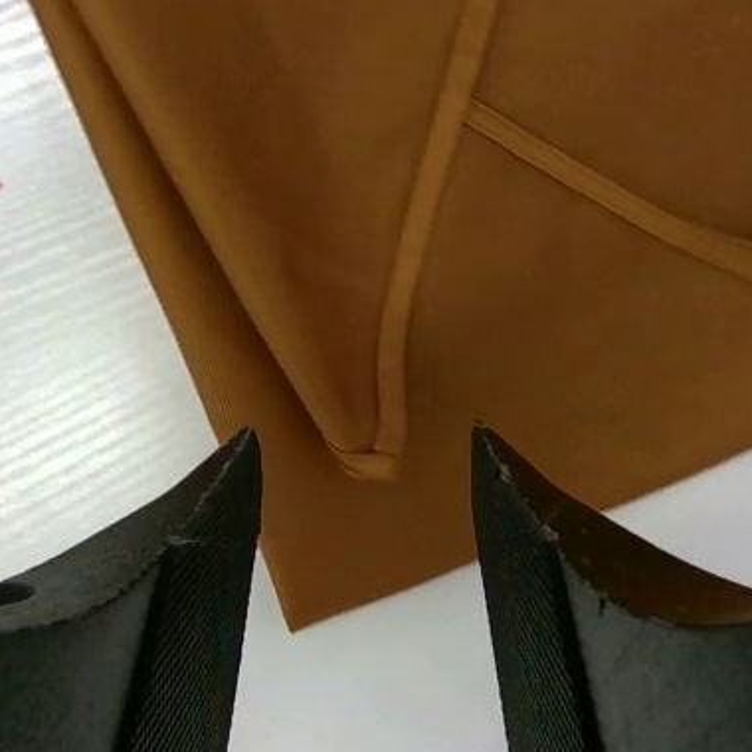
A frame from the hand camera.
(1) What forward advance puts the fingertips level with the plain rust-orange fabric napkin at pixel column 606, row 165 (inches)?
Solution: 4.1 in
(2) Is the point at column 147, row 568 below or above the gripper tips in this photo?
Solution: Below
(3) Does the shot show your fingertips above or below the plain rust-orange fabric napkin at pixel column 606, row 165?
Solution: Below
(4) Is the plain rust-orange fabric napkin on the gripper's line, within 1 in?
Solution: No
